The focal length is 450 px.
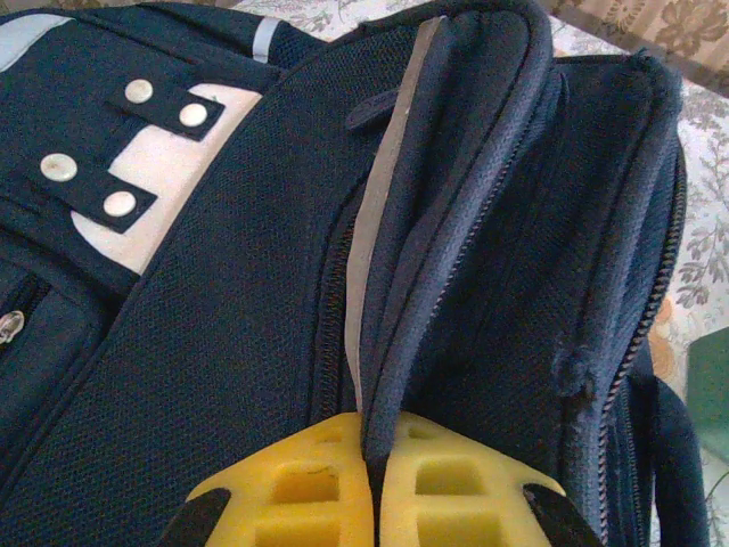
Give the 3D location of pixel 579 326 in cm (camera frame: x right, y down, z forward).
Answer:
(3.7, 0.9, 7.8)

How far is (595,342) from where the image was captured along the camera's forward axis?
0.076 m

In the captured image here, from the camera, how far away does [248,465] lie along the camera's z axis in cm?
7.1

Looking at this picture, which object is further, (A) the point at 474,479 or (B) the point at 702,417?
(B) the point at 702,417

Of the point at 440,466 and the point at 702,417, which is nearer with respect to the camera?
the point at 440,466

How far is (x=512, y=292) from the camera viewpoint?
0.091 meters

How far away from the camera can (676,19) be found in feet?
1.601

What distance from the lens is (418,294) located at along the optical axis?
0.073 meters

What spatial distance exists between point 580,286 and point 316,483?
0.057 meters

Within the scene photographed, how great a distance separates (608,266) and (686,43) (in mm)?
587

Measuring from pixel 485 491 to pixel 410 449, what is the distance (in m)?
0.015

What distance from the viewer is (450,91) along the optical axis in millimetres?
99

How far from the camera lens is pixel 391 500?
6.0 centimetres

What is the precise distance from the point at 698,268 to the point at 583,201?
327 millimetres

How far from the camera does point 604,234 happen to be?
81 mm

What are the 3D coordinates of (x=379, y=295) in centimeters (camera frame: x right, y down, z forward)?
(0.2, 0.4, 8.7)

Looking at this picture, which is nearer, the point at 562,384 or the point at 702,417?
the point at 562,384
